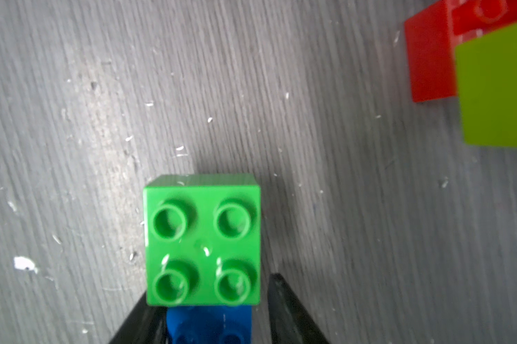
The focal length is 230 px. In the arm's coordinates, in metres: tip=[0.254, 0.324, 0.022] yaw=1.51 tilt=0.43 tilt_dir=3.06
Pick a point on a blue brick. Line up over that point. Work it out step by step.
Blue brick: at (209, 330)
Going straight down, the gripper lands at: (228, 284)
Offset right in the image ≈ -0.006 m
Offset up in the image ≈ -0.003 m
Image right, in the arm's axes = (cos(yaw), sin(yaw)) = (cos(1.51), sin(1.51)) = (0.061, 0.998)
Image up, in the arm's axes = (-sin(yaw), cos(yaw)) = (-0.998, 0.061)
Move = offset right · image right + offset up · image up = -0.006 · (0.061, 0.998) + (-0.003) · (-0.998, 0.061) = (0.003, -0.006) m
Goal = tip + move = (0.254, 0.324) + (0.003, -0.006) = (0.257, 0.318) m
Distance to move = √(0.003² + (-0.006)²) = 0.007 m
Lined up already (within 0.02 m)? 0.007 < 0.02, so yes
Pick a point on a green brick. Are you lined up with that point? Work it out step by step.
Green brick: at (203, 237)
Going straight down, the gripper lands at: (228, 284)
Offset right in the image ≈ -0.008 m
Offset up in the image ≈ 0.029 m
Image right, in the arm's axes = (cos(yaw), sin(yaw)) = (cos(1.51), sin(1.51)) = (0.061, 0.998)
Image up, in the arm's axes = (-sin(yaw), cos(yaw)) = (-0.998, 0.061)
Move = offset right · image right + offset up · image up = -0.008 · (0.061, 0.998) + 0.029 · (-0.998, 0.061) = (-0.029, -0.006) m
Goal = tip + move = (0.254, 0.324) + (-0.029, -0.006) = (0.225, 0.318) m
Distance to move = √((-0.029)² + (-0.006)²) = 0.030 m
Lined up (within 0.02 m)? 0.030 ≥ 0.02, so no
